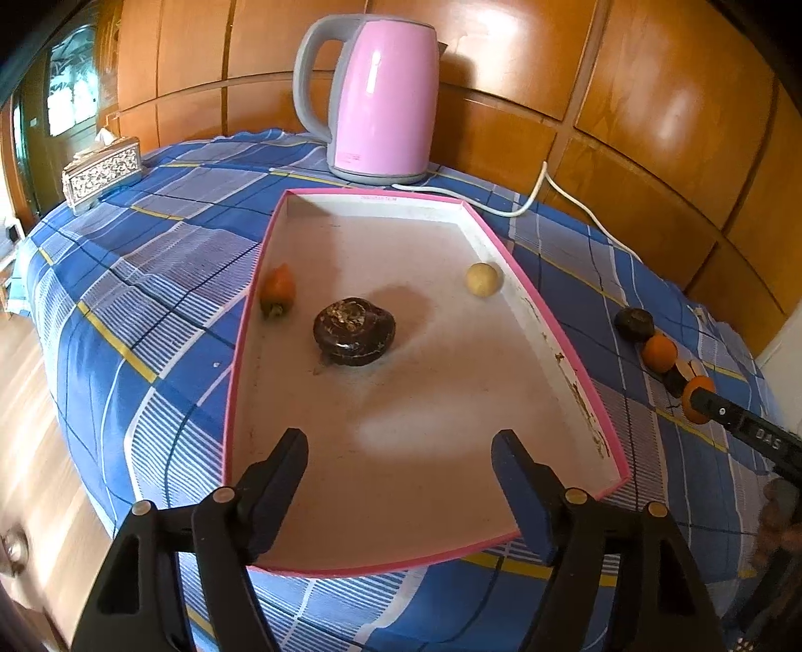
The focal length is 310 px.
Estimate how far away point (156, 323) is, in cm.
16.4
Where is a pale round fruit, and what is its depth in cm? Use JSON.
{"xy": [482, 277], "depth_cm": 22.0}
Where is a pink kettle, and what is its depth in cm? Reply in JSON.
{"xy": [382, 103], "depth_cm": 27.9}
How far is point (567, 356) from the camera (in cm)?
17.1
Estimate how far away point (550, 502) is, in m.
0.07
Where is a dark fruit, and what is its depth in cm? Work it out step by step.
Pixel: (352, 331)
Edges: (322, 350), (387, 311)
Span in pixels = sqrt((387 - 322)^2 + (350 - 311)^2) = 76 px
Actual span: about 4.2 cm
Depth = focal length * actual span / span in pixels = 310 * 4.2 / 76 = 17.1 cm
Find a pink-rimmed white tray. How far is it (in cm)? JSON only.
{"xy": [399, 487], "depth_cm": 13.1}
